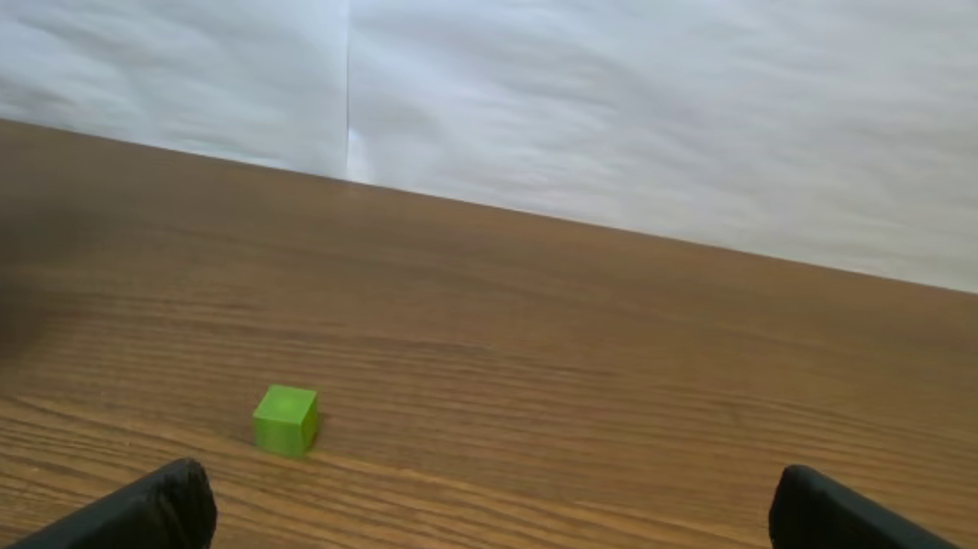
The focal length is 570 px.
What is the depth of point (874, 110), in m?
0.540
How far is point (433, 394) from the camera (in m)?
0.369
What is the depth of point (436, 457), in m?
0.324
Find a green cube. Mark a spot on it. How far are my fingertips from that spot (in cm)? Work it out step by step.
Where the fingertips would meet: at (490, 495), depth ≈ 9.9 cm
Green cube: at (288, 406), depth ≈ 31.2 cm
Ahead = object depth - fingertip depth = 31.2 - 9.9 = 21.3 cm
Right of the fingertips ≈ -11.0 cm
Down from the fingertips ≈ 1.7 cm
Total distance = √(ahead² + right² + down²) = √(21.3² + (-11.0)² + 1.7²) = 24.0 cm
